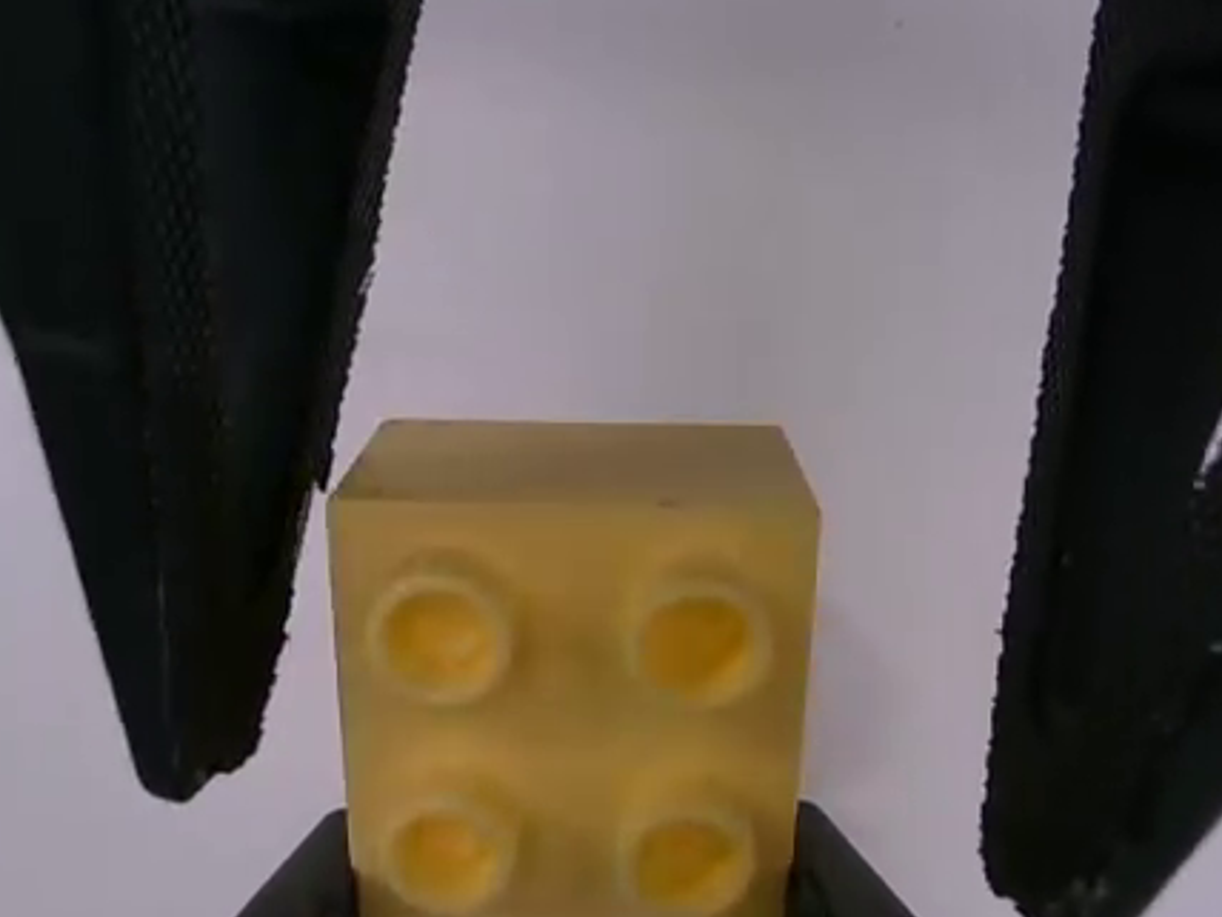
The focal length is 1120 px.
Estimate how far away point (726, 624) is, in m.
0.069
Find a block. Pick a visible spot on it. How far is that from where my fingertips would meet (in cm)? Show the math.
Where the fingertips would meet: at (577, 872), depth ≈ 9.5 cm
Block: at (575, 604), depth ≈ 6.9 cm
Forward = object depth - fingertip depth = 6.9 - 9.5 = -2.6 cm
Right of the fingertips ≈ 0.0 cm
Down from the fingertips ≈ -2.6 cm
Straight-line distance = √(forward² + right² + down²) = √((-2.6)² + 0.0² + (-2.6)²) = 3.7 cm
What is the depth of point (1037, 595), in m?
0.080
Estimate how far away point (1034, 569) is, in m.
0.082
